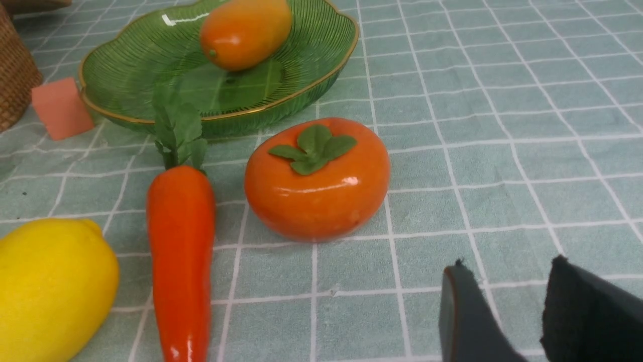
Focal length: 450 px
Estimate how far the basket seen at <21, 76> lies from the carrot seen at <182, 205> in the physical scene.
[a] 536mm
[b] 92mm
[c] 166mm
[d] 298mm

d

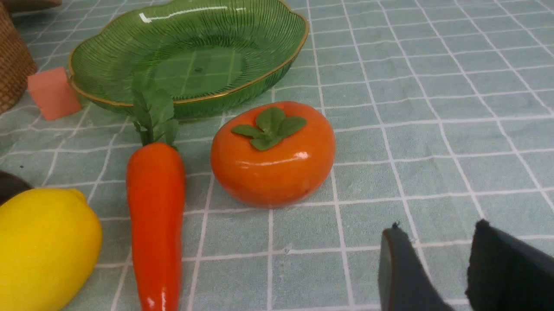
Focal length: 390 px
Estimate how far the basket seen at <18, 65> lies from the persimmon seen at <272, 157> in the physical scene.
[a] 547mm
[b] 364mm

b

